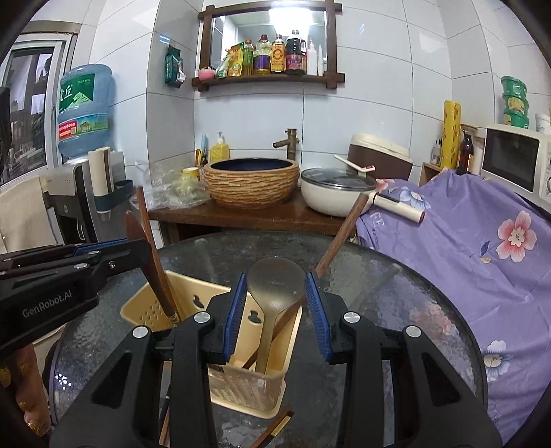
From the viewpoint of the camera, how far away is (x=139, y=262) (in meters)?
0.118

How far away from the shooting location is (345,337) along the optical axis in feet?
0.232

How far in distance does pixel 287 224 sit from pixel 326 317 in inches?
23.54

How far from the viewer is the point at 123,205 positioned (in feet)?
2.534

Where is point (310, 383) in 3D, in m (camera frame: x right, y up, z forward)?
(0.046, -0.212, 0.217)

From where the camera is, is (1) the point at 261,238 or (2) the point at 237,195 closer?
(1) the point at 261,238

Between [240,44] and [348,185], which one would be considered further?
[240,44]

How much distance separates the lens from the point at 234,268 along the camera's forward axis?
0.457 metres

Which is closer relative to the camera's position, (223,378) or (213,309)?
(213,309)

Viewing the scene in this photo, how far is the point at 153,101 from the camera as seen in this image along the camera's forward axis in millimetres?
667

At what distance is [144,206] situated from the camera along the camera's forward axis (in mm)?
169

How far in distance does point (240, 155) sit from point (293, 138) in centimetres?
30.8

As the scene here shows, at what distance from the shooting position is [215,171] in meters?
0.699

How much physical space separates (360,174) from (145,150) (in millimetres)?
843

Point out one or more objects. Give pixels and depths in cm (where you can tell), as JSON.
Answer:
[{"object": "round glass table", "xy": [396, 303]}, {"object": "purple flowered cloth", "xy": [482, 234]}, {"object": "metal spoon", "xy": [276, 286], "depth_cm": 11.9}, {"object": "white pan", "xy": [338, 196], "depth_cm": 64.2}, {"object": "beige plastic utensil holder", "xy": [148, 312], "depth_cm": 16.4}, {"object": "woven basin", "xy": [251, 183], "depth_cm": 68.5}]

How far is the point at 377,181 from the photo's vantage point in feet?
2.508

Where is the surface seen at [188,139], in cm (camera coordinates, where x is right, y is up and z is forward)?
(-46.2, 44.4, 100.9)

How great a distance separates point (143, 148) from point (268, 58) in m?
0.692
